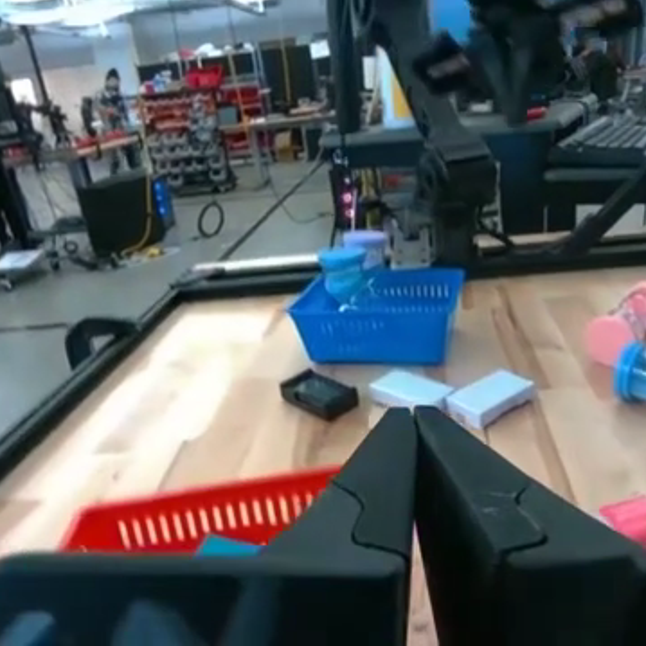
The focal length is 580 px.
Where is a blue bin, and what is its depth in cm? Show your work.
Position in the image: (393, 330)
Edges: (290, 316), (452, 316)
Size in the image = 452 - 290 = 162 px
Physical size ≈ 14.6 cm
Depth = focal length × physical size / size in the image = 580 × 14.6 / 162 = 52.3 cm
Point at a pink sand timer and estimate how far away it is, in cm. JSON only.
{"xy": [645, 312], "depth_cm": 52.2}
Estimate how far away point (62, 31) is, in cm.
470.5
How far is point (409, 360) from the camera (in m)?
0.526
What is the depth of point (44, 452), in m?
0.463
